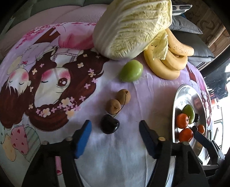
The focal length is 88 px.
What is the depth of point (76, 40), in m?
0.183
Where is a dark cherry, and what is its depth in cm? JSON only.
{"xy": [110, 126], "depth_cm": 12.5}
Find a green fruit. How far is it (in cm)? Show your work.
Location: (131, 71)
Endpoints: (123, 66), (139, 78)
Span in pixels = sqrt((139 - 123)**2 + (78 - 66)**2) = 20 px
Real span ~ 3.8 cm
Depth = focal length * real span / span in pixels = 88 * 3.8 / 20 = 16.7 cm
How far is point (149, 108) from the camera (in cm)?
16.6
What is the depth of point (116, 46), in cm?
13.2
